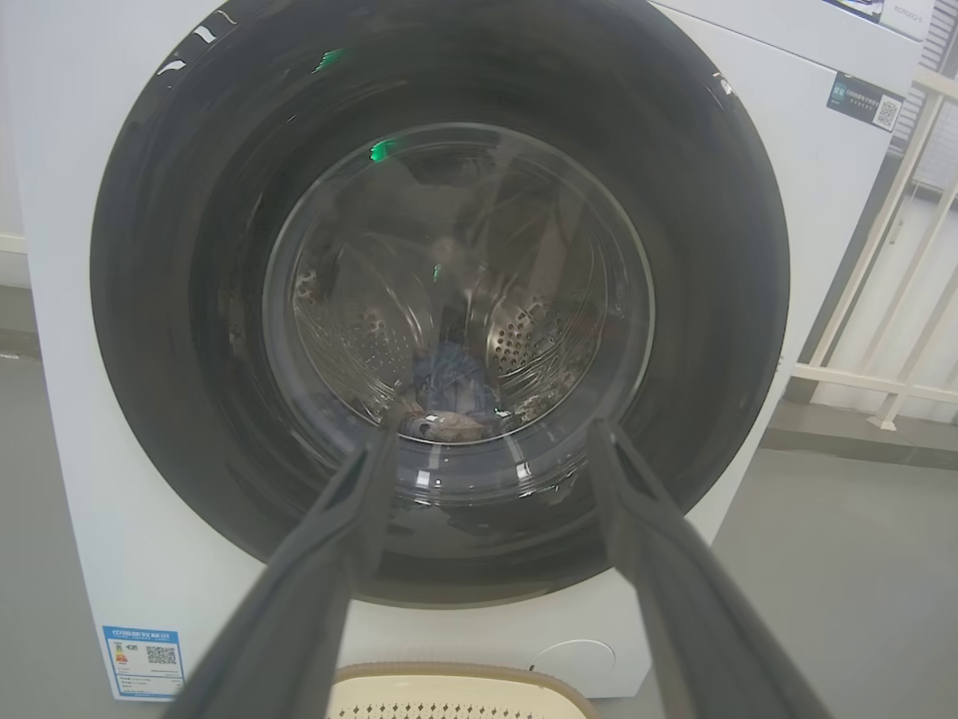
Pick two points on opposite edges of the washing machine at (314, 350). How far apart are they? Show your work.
True size ≈ 59.0 cm
Edge pixels: (42, 350), (799, 350)
Size in pixels = 799 − 42 = 757 px
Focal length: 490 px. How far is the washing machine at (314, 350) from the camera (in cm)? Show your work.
Depth = focal length × true size / size in pixels = 490 × 59.0 / 757 = 38.2 cm
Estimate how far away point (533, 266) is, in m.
0.383
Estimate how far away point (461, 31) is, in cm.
26.1
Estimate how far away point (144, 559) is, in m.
0.407
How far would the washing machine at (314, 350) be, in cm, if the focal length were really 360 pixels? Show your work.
Depth = focal length × true size / size in pixels = 360 × 59.0 / 757 = 28.1 cm
